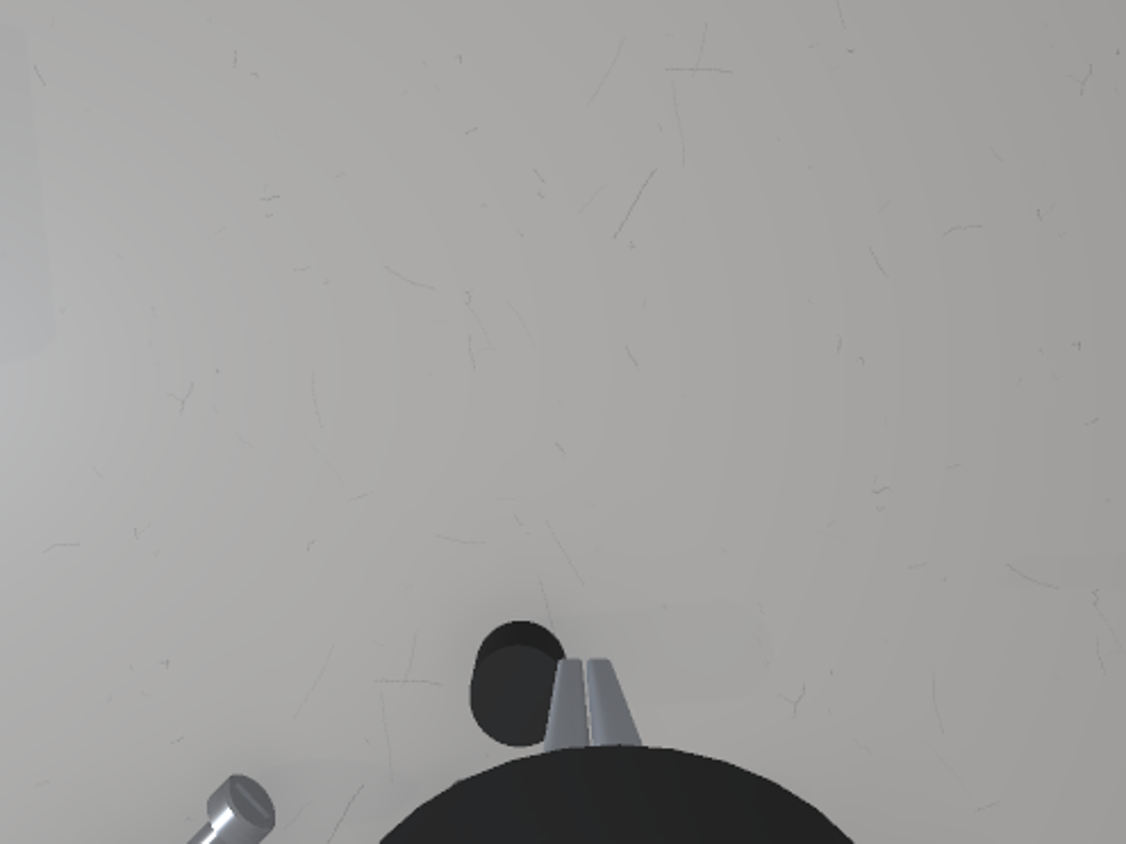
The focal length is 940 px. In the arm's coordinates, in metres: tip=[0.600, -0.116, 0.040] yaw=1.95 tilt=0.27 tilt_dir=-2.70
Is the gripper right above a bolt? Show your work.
Bolt: pixel (233, 820)
Going straight down, the gripper lands at: (578, 614)
Gap right in the picture ≈ -0.076 m
Gap up in the picture ≈ -0.040 m
Picture right, in the arm's axes = (cos(yaw), sin(yaw)) = (cos(1.95), sin(1.95)) = (-0.370, 0.929)
Picture up, in the arm's axes = (-sin(yaw), cos(yaw)) = (-0.929, -0.370)
Move = gap right * picture right + gap up * picture up = -0.076 * (-0.370, 0.929) + (-0.040) * (-0.929, -0.370) = (0.065, -0.056) m
New position = tip + move = (0.600, -0.116) + (0.065, -0.056) = (0.665, -0.172) m
Distance to move = sqrt(0.065^2 + (-0.056)^2) = 0.086 m
Lined up (within 0.02 m)? 0.086 >= 0.02, so no
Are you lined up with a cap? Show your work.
Cap: pixel (515, 683)
Going straight down, the gripper lands at: (578, 614)
Gap right in the picture ≈ -0.014 m
Gap up in the picture ≈ -0.009 m
Picture right, in the arm's axes = (cos(yaw), sin(yaw)) = (cos(1.95), sin(1.95)) = (-0.370, 0.929)
Picture up, in the arm's axes = (-sin(yaw), cos(yaw)) = (-0.929, -0.370)
Move = gap right * picture right + gap up * picture up = -0.014 * (-0.370, 0.929) + (-0.009) * (-0.929, -0.370) = (0.014, -0.010) m
New position = tip + move = (0.600, -0.116) + (0.014, -0.010) = (0.614, -0.126) m
Distance to move = sqrt(0.014^2 + (-0.010)^2) = 0.017 m
Lined up (within 0.02 m)? 0.017 < 0.02, so yes
